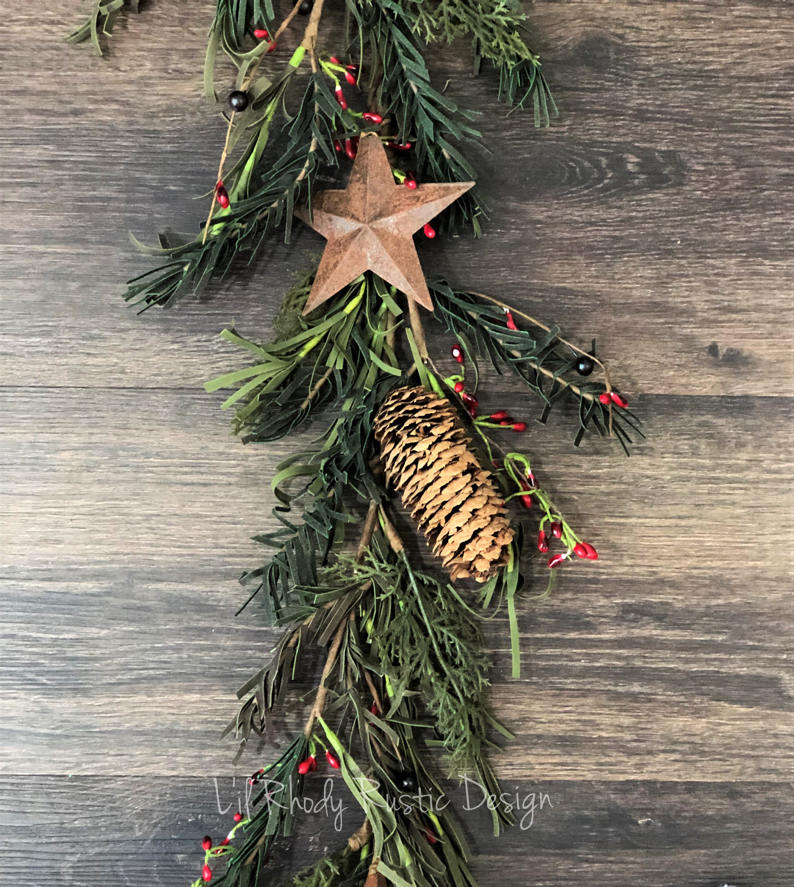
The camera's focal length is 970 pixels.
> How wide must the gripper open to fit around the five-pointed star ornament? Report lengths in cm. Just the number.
8.0
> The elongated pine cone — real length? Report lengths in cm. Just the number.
10.5
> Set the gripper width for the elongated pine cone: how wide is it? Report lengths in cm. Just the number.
4.3
